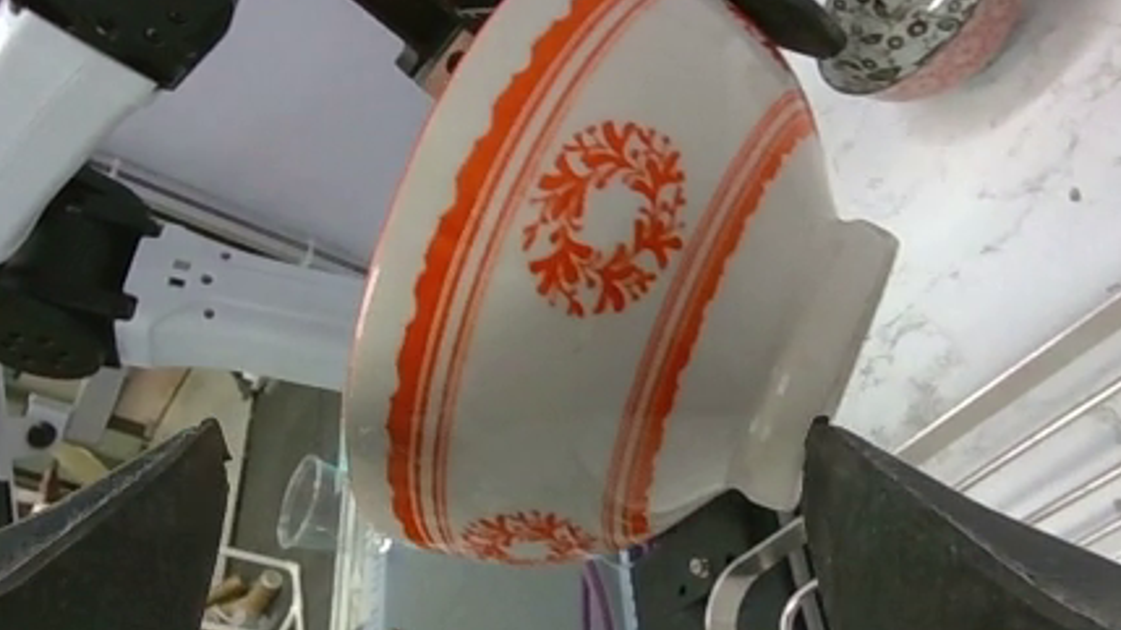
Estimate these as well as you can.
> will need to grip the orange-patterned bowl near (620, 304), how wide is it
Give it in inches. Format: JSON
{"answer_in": 2.8}
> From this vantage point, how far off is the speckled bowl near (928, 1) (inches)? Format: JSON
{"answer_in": 22.0}
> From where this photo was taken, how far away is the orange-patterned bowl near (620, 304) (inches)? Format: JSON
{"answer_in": 5.3}
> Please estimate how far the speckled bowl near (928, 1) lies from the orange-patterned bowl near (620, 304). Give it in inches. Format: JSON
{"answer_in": 19.7}
